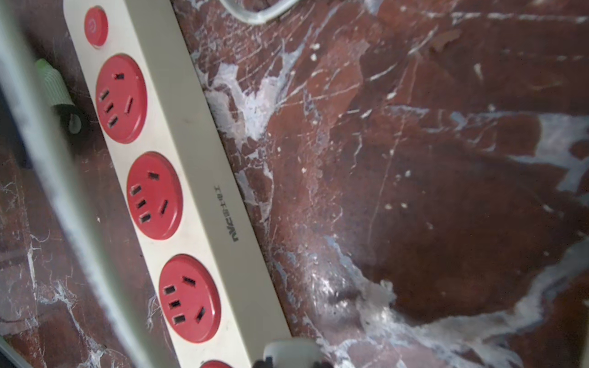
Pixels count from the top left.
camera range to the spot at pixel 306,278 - 13.6 cm
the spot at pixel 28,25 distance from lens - 24.0 cm
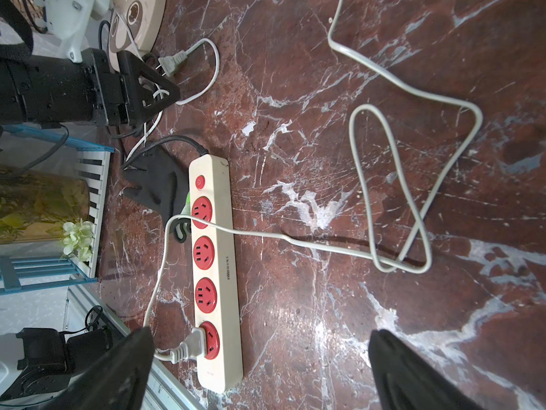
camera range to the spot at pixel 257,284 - 25.6 cm
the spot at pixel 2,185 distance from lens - 42.1 cm
